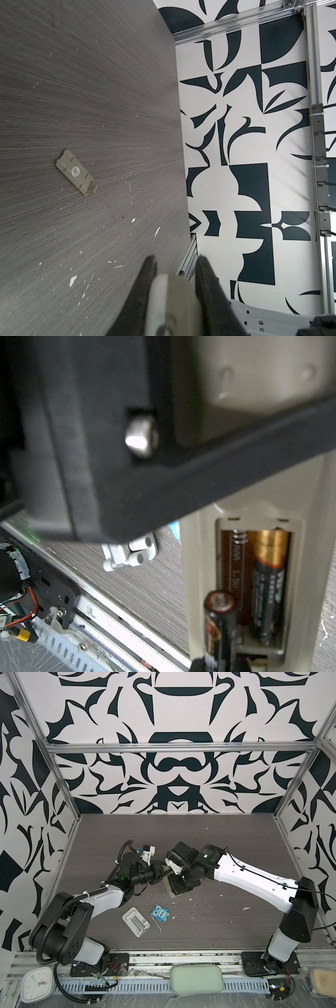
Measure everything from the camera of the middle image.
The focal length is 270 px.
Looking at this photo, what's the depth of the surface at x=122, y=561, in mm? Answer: 283 millimeters.
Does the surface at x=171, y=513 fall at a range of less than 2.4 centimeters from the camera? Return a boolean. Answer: False
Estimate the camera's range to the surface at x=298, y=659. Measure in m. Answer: That's 0.088 meters.
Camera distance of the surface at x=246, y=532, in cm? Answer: It's 7.8 centimeters away.
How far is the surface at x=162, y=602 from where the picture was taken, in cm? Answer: The surface at x=162, y=602 sits about 29.9 centimeters away.
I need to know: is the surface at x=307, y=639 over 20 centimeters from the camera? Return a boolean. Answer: False
